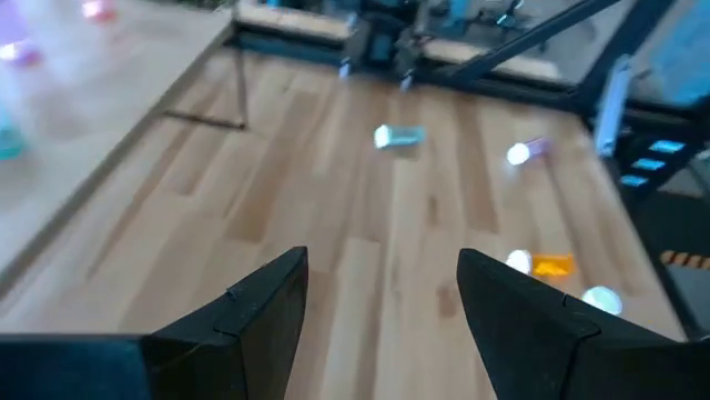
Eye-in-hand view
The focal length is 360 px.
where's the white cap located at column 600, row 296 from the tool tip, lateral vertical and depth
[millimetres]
It's 204 mm right, 129 mm down and 172 mm forward.

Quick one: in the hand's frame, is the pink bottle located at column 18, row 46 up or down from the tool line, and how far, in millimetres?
The up/down offset of the pink bottle located at column 18, row 46 from the tool axis, in the end effector's frame, is 75 mm up.

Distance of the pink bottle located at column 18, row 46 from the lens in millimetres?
About 277 mm.

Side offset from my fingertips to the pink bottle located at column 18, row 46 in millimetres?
It comes to 274 mm left.

